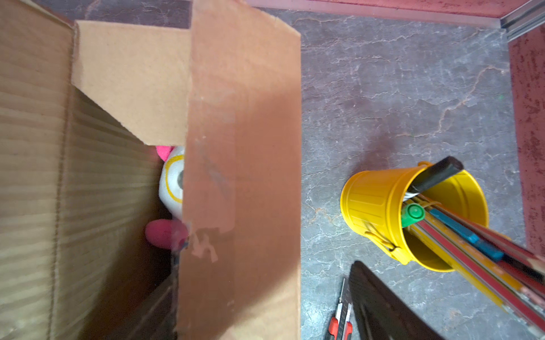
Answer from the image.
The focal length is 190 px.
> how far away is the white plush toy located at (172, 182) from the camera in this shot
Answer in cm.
Maybe 19 centimetres.
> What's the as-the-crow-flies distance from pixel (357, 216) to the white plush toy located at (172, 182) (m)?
My estimate is 0.22 metres.
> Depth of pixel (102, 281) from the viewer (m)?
Roughly 0.13 metres from the viewpoint.
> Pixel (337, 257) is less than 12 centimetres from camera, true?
No.
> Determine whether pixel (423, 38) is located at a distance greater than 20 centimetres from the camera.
Yes.
